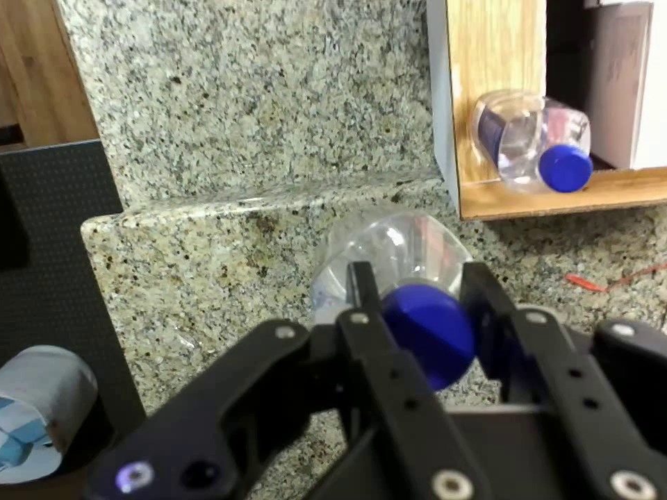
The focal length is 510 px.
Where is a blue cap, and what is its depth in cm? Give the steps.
Position in the image: (430, 332)
Opposite edges: (400, 286), (465, 373)
Span in the image = sqrt((465 - 400)^2 + (373 - 286)^2) = 109 px
Physical span: about 3.1 cm
Distance = focal length * physical span / span in the image = 510 * 3.1 / 109 = 14.5 cm
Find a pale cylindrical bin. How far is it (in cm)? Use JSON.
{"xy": [49, 385], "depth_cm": 164.8}
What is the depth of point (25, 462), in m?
1.68
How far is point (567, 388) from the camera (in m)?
0.09
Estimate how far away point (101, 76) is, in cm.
67.5
